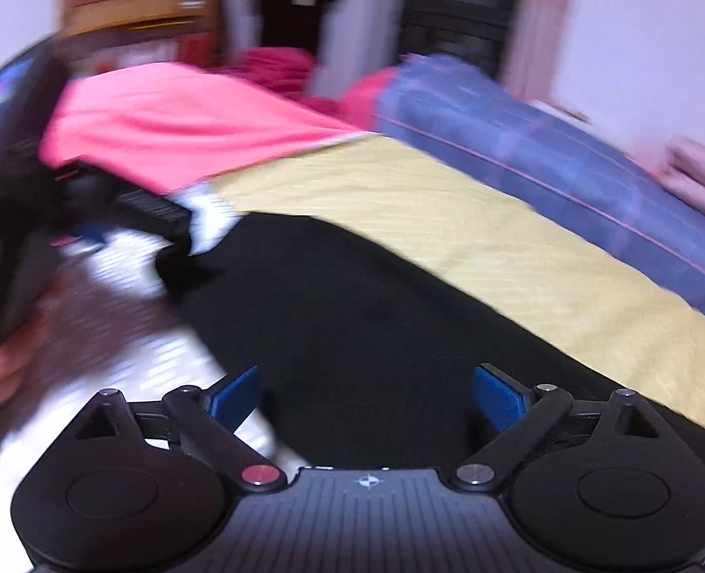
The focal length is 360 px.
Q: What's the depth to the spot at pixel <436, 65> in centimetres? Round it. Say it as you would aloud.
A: Ninety-six centimetres.
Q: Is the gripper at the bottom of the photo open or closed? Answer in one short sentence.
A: The gripper is open.
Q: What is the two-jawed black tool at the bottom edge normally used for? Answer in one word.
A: Grasping
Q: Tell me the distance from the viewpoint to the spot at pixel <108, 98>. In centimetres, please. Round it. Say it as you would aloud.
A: Thirty-eight centimetres.
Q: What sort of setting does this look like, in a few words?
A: An indoor room with spread-out fabrics
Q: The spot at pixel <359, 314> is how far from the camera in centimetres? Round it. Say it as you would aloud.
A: Twenty-three centimetres.
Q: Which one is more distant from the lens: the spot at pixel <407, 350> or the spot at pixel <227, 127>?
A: The spot at pixel <227, 127>.
